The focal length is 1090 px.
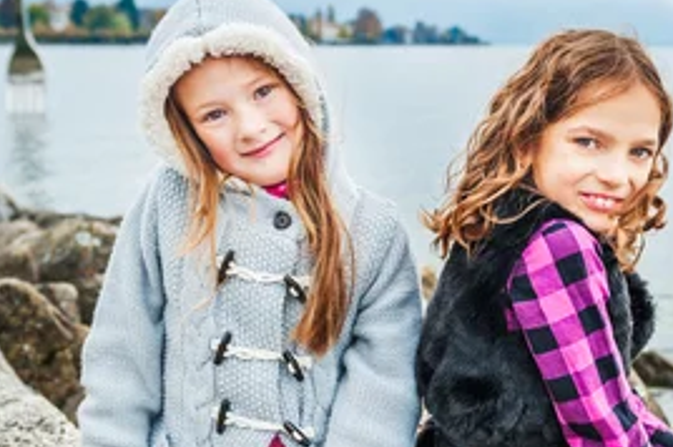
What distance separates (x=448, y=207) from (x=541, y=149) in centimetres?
21

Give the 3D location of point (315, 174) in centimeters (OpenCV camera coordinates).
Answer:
(-4, -10, 220)

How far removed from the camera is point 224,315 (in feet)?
7.11

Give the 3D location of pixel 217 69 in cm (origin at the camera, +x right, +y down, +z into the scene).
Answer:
(-23, -29, 212)

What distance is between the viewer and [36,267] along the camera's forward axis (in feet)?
25.0

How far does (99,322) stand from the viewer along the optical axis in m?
2.24

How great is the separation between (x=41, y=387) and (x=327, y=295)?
3012 mm

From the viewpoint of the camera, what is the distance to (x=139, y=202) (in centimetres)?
228

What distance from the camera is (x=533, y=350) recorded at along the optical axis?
6.33 ft

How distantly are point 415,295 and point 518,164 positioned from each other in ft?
1.21

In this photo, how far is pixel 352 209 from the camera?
223 centimetres

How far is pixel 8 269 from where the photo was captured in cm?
731

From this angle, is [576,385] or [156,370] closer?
[576,385]

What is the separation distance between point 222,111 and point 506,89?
560 millimetres

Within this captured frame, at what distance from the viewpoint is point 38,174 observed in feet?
82.1

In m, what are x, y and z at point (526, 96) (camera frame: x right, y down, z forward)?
(0.36, -0.24, 2.07)

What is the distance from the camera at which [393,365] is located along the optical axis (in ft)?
7.09

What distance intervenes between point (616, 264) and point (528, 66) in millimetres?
421

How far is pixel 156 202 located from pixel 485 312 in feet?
2.33
